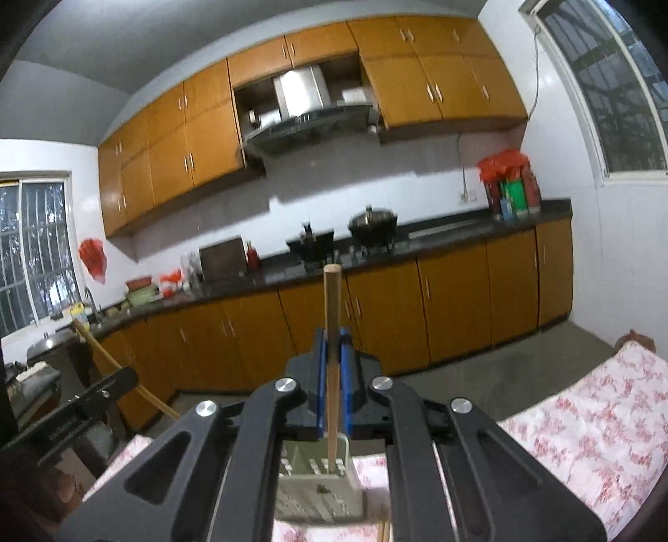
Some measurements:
nearer item, point x=381, y=327 vs point x=358, y=83: point x=381, y=327
Distance (point x=381, y=327, point x=358, y=83) (metres): 1.80
point x=441, y=252 or point x=359, y=183 farther away: point x=359, y=183
measured depth of point x=283, y=294 (metres): 1.39
point x=476, y=196 depth value (metres): 1.70
measured distance point x=283, y=294 to point x=441, y=252 (metres): 0.88
estimated depth of point x=164, y=277 (metres): 1.97
